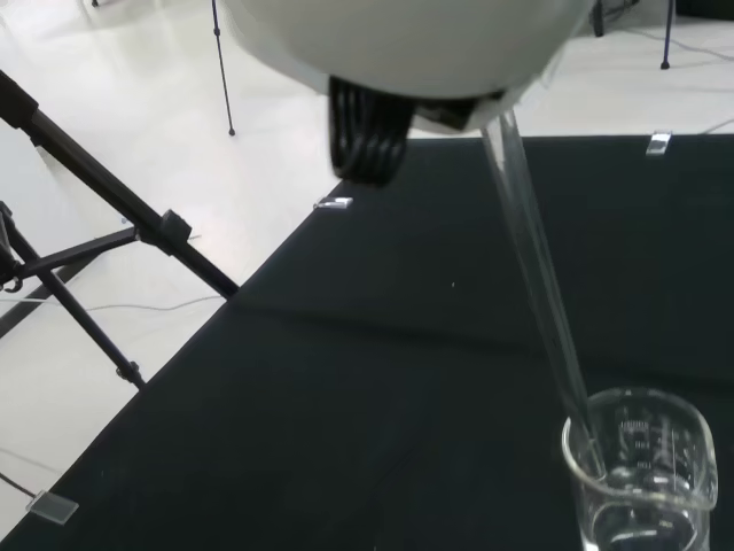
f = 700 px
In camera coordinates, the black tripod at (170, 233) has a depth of 694 mm.
